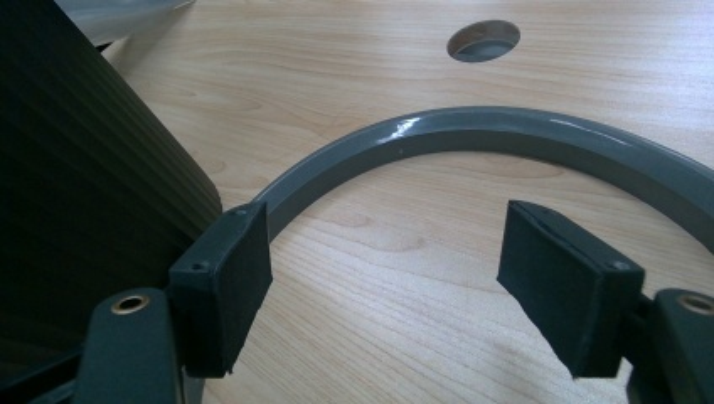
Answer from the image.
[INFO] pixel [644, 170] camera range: 6 in
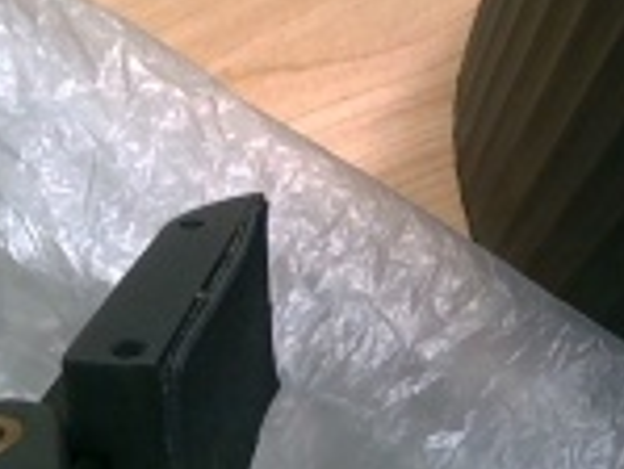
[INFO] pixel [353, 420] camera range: 5 in
